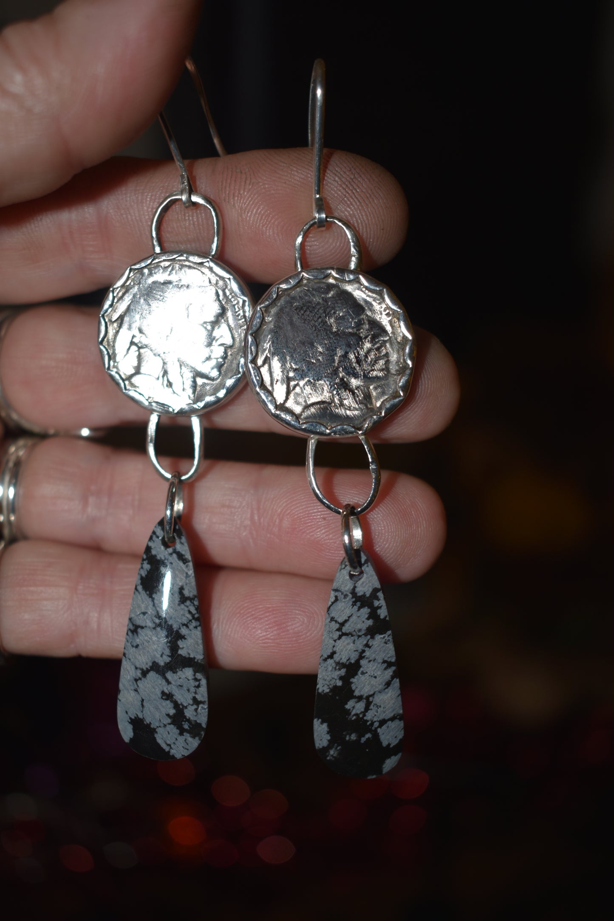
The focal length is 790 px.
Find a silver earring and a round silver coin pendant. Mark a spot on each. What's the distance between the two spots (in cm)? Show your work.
Silver earring: pixel (340, 391), depth: about 10.0 cm
Round silver coin pendant: pixel (329, 352), depth: about 10.0 cm
Gap in the image plane: about 0.5 cm
Depth gap = 10.0 - 10.0 = 0.0 cm
Distance = sqrt(gap in the image plane^2 + depth gap^2) = sqrt(0.5^2 + 0.0^2) = 0.5 cm
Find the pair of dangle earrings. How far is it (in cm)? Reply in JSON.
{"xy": [309, 391], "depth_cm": 10.0}
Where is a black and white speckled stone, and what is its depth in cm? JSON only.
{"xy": [163, 656], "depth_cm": 10.3}
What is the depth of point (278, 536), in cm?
11.2
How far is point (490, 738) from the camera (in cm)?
14.5
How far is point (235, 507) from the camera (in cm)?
11.3
